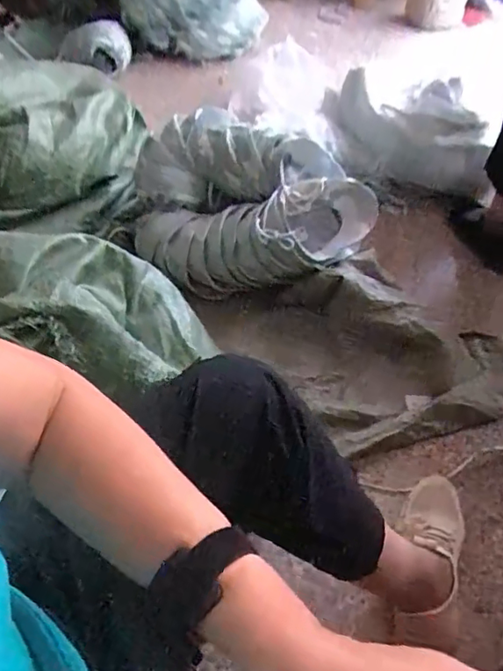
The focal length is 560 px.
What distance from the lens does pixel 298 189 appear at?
1.08 meters

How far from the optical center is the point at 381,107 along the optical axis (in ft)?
4.50

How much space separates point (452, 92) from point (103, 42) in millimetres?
1060

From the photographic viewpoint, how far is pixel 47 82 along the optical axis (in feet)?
4.45

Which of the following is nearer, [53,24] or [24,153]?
[24,153]

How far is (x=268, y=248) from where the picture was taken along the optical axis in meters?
1.08

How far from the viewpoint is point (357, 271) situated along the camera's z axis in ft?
3.63

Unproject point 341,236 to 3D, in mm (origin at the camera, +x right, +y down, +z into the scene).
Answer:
(178, -194, 1112)

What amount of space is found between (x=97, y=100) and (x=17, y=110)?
193mm

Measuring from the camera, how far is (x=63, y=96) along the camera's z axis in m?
1.33

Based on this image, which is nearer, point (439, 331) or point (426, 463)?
point (426, 463)

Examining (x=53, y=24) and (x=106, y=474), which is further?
(x=53, y=24)

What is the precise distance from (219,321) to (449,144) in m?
0.67

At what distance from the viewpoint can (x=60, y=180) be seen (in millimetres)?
1178

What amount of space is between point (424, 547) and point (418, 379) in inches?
15.23

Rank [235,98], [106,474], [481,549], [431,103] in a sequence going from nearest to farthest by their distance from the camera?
[106,474], [481,549], [431,103], [235,98]

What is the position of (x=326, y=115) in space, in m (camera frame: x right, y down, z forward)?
(0.206, -0.603, 1.569)

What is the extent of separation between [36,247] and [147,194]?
453 mm

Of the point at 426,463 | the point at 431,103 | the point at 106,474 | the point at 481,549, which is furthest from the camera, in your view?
the point at 431,103

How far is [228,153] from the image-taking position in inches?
43.74

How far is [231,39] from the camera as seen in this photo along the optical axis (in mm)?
1877

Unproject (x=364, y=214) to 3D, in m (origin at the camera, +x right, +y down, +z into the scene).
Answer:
(0.218, -0.233, 1.093)

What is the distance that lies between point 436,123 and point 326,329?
56.3 cm
